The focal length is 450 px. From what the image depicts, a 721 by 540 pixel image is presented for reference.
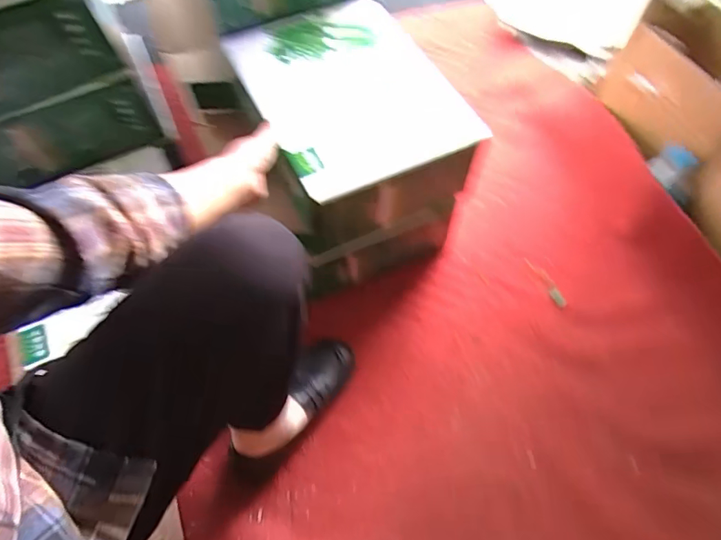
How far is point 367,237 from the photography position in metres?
0.70

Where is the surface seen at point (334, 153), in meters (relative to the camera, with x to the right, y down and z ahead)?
(-0.051, -0.239, 0.931)

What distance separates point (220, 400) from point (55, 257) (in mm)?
237

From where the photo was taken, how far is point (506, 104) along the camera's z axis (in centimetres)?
101.5

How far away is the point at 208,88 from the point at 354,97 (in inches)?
10.24

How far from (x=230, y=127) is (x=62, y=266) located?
587 millimetres

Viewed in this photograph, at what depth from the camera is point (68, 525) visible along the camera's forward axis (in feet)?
1.15

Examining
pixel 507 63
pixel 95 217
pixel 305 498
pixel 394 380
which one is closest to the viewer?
pixel 95 217

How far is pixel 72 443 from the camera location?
36.6 cm

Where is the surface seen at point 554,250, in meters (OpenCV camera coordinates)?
(0.369, -0.038, 0.855)

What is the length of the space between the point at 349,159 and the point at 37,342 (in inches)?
24.23

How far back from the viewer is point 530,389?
72.6cm

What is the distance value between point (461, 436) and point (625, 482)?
0.25 meters

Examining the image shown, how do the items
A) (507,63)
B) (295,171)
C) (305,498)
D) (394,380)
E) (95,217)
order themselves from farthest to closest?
(507,63), (394,380), (305,498), (295,171), (95,217)

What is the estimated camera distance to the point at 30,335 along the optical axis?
0.66 m

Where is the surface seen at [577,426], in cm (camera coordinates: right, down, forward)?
(33.8, 24.4, 69.9)

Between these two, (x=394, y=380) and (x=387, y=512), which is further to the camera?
(x=394, y=380)

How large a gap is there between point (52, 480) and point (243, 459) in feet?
1.16

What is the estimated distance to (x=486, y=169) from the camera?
3.102 ft

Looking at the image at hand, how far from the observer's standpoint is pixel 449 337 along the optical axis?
781mm

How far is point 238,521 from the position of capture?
657 mm

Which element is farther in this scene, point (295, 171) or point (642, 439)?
point (642, 439)
